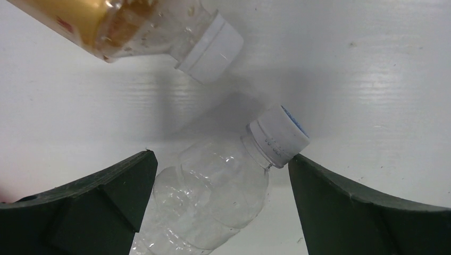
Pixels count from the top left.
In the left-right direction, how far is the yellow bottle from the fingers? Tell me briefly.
Laterally, the yellow bottle lies away from the gripper tips by 1.3 inches left.
